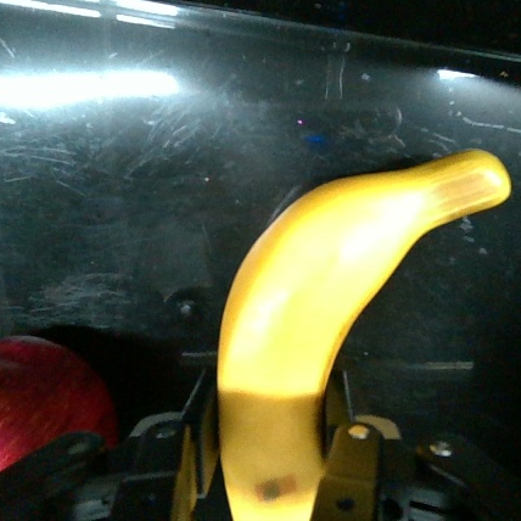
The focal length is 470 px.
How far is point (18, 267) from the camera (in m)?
0.181
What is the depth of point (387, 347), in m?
0.179
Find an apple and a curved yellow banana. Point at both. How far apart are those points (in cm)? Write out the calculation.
Apple: at (11, 393), depth ≈ 14.0 cm
Curved yellow banana: at (325, 258), depth ≈ 12.4 cm
Offset across the image ≈ 10.2 cm
Depth offset = 14.0 − 12.4 = 1.6 cm
Total distance = √(offset across the image² + depth offset²) = √(10.2² + 1.6²) = 10.3 cm
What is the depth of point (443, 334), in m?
0.176
